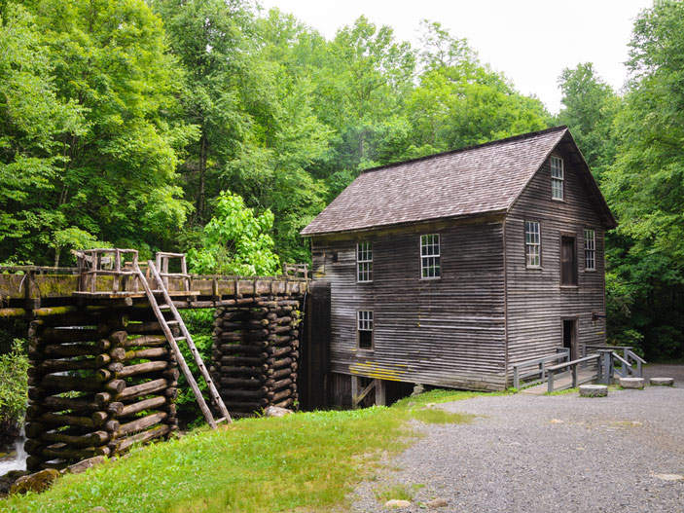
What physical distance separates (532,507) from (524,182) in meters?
12.9

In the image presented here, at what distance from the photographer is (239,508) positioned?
22.2 feet

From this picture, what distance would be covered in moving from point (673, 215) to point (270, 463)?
65.9 ft

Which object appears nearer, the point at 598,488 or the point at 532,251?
the point at 598,488

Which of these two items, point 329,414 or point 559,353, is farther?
point 559,353

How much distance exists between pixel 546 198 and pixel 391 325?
768 centimetres

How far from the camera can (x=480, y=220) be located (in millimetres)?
17979

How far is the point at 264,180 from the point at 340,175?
6454mm

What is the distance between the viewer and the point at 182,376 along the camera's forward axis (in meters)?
23.6

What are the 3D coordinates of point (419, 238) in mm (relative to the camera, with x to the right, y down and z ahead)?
(3001, -675, 19793)

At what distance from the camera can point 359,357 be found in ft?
71.2

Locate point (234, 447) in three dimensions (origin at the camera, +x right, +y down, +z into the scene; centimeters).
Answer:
(-203, 362, 978)

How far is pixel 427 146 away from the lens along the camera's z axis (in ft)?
120

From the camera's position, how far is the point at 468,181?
19760 millimetres

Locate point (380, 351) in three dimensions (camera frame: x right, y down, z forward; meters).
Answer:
(1.59, 3.89, 20.97)

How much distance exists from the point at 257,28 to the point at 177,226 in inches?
560

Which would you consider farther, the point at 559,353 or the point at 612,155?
the point at 612,155

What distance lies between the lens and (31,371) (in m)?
11.6

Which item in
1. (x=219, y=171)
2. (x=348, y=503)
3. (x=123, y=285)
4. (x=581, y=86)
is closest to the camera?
(x=348, y=503)

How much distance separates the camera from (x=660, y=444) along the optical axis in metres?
9.55

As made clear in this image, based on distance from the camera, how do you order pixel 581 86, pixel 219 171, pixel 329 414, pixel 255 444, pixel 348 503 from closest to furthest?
pixel 348 503 → pixel 255 444 → pixel 329 414 → pixel 219 171 → pixel 581 86

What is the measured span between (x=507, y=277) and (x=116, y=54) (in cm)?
1820

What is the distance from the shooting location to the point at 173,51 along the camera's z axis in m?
29.0
